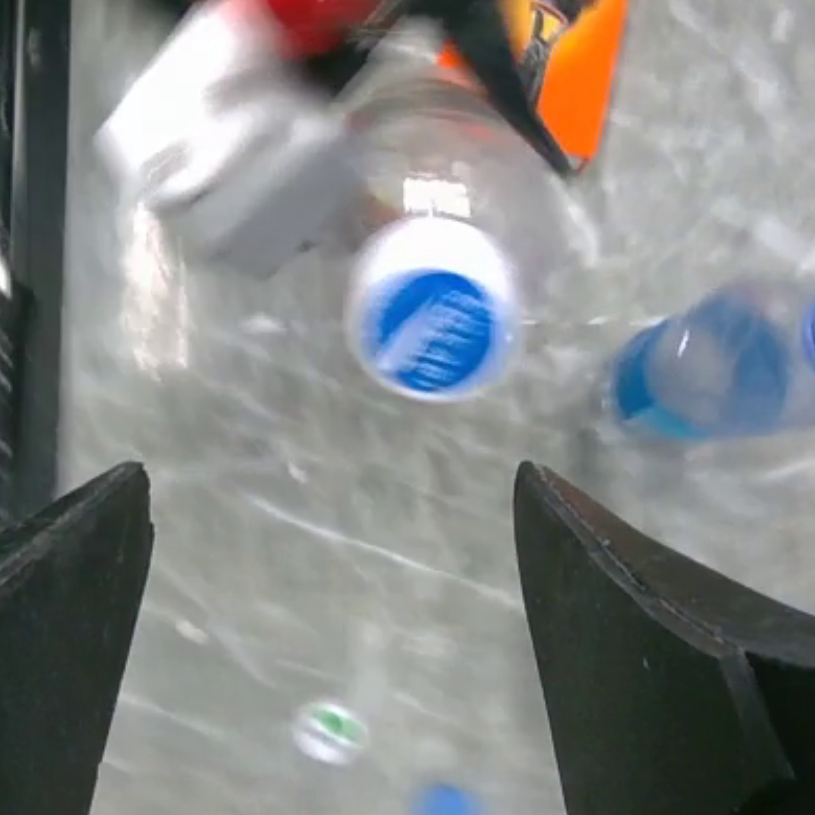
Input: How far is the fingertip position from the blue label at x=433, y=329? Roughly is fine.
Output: My estimate: 7 cm.
